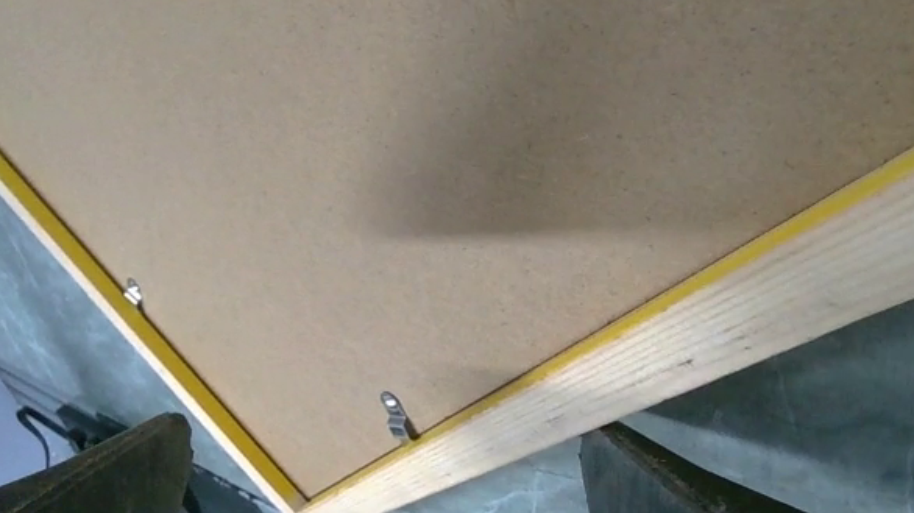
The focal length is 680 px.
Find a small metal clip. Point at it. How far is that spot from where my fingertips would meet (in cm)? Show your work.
Where the fingertips would meet: pixel (385, 426), depth ≈ 14.9 cm
Small metal clip: pixel (396, 418), depth ≈ 21.2 cm
Ahead = object depth - fingertip depth = 21.2 - 14.9 = 6.3 cm
Right of the fingertips ≈ 0.1 cm
Down from the fingertips ≈ 0.5 cm
Total distance = √(ahead² + right² + down²) = √(6.3² + 0.1² + 0.5²) = 6.3 cm
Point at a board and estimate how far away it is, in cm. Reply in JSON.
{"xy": [410, 173], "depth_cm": 14.8}
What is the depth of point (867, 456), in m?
0.123
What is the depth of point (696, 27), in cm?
9.8
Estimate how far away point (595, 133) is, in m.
0.118
